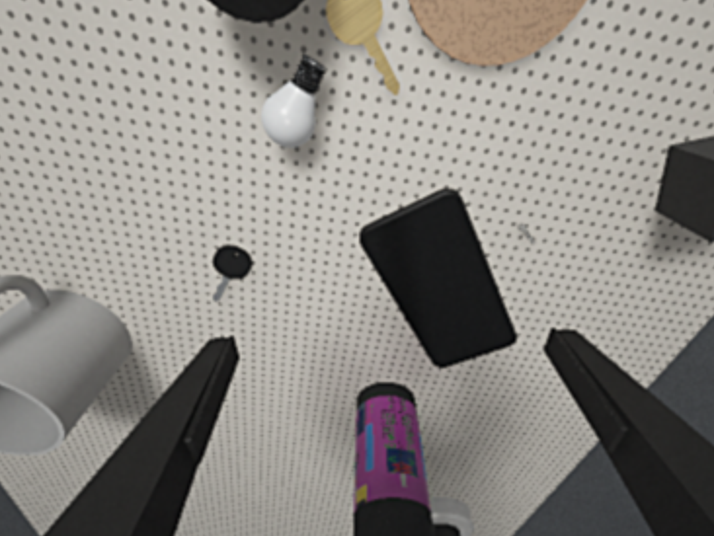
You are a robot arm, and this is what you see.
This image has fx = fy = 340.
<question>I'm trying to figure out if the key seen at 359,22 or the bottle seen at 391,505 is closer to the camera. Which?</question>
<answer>Of the key seen at 359,22 and the bottle seen at 391,505, the lower depth value goes to the key.</answer>
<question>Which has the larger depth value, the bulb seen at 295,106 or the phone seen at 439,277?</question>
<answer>Ranking the bulb seen at 295,106 and the phone seen at 439,277 by depth, the farther comes out as the phone.</answer>
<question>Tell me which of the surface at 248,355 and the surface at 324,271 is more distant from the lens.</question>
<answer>Between the surface at 248,355 and the surface at 324,271, the greater distance from the camera belongs to the surface at 248,355.</answer>
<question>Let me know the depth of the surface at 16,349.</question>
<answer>In camera coordinates, the surface at 16,349 has a depth of 0.215 m.</answer>
